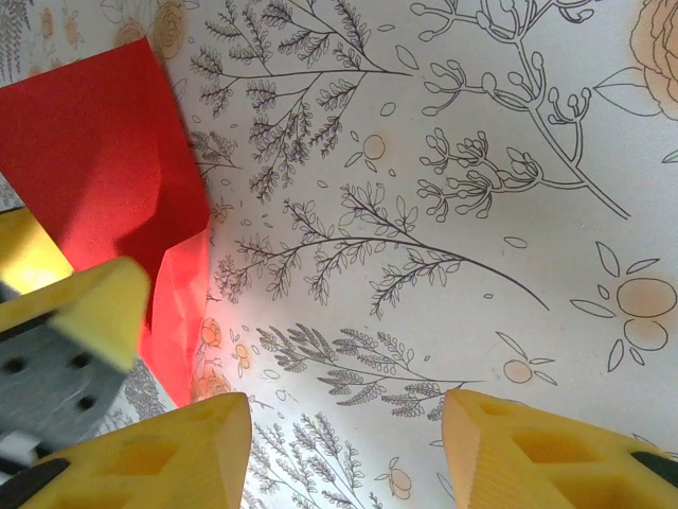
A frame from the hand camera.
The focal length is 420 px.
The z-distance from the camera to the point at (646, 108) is ten centimetres.
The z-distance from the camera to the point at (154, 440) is seven centimetres.
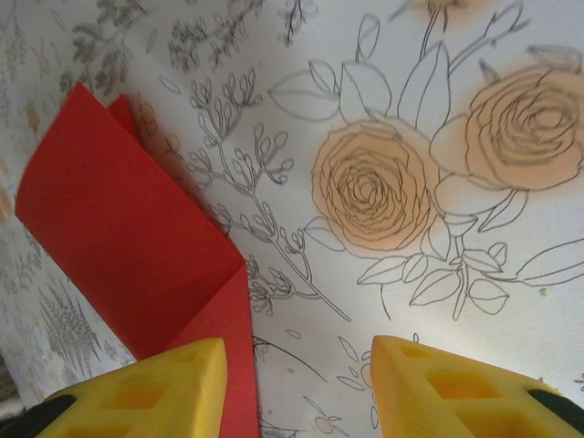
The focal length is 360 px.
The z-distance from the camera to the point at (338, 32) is nine centimetres.
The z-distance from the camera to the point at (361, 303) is twelve centimetres.
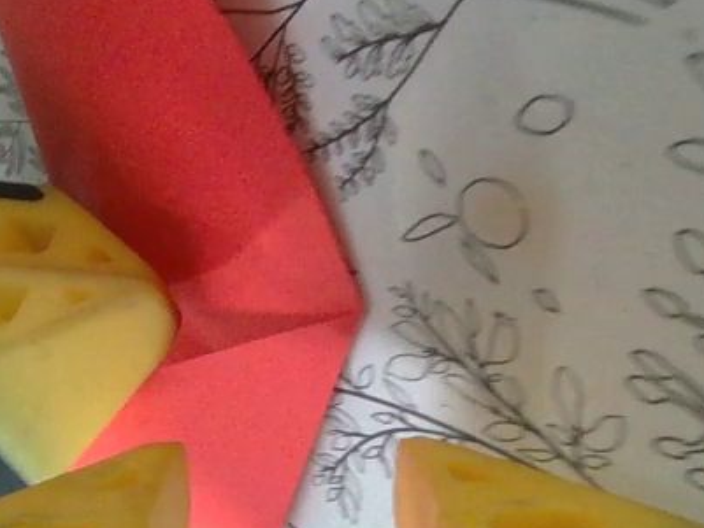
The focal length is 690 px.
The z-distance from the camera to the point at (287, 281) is eleven centimetres.
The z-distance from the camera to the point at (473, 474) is eight centimetres.
